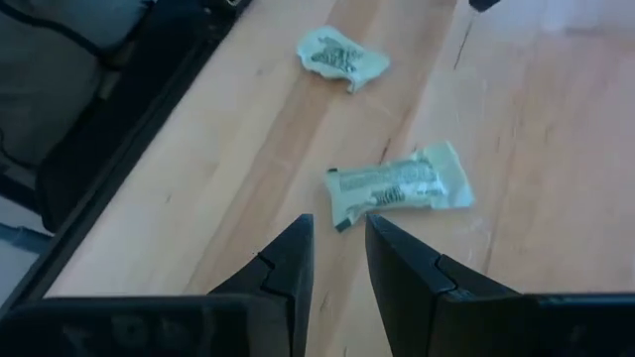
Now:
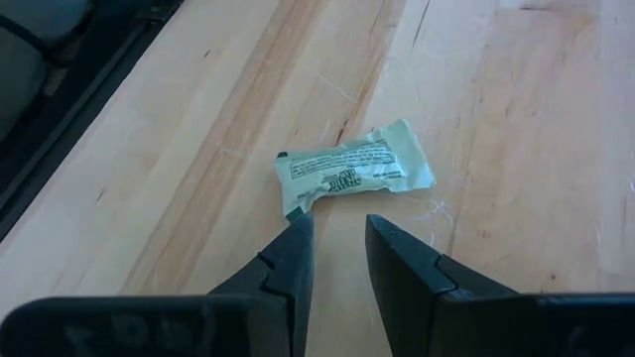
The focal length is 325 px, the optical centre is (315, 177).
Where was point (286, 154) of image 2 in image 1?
[336, 169]
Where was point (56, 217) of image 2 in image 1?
[130, 217]
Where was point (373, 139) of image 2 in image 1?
[417, 158]
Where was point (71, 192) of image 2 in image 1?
[143, 195]
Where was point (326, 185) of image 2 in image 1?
[373, 200]
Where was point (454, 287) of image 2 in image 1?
on the gripper
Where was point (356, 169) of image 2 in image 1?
[401, 185]
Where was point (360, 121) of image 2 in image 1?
[403, 140]
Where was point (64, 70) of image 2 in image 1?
[118, 74]
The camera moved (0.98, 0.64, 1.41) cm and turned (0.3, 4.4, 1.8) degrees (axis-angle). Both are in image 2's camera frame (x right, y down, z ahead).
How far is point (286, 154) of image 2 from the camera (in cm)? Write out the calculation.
Match in image 1: (336, 169)
Lens distortion: small
With the camera's turn undone = (336, 169) rotated by (-0.3, -4.4, -1.8) degrees = (311, 170)
Disparity in x = 311 - 286 = 25 px
Pixels from centre = 311 - 315 = -4 px
Depth = (focal length × move right - pixels from centre × move ahead) / disparity = (325 × 0.98 - (-4) × 1.41) / 25 = (318.5 - (-5.64)) / 25 = 324.14 / 25 = 13.0 cm
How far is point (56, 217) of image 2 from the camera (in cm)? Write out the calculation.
Match in image 1: (130, 217)
Lens distortion: small
With the camera's turn undone = (130, 217) rotated by (-0.3, -4.4, -1.8) degrees = (97, 227)
Disparity in x = 97 - 56 = 41 px
Pixels from centre = 97 - 315 = -218 px
Depth = (focal length × move right - pixels from centre × move ahead) / disparity = (325 × 0.98 - (-218) × 1.41) / 41 = (318.5 - (-307.38)) / 41 = 625.88 / 41 = 15.3 cm
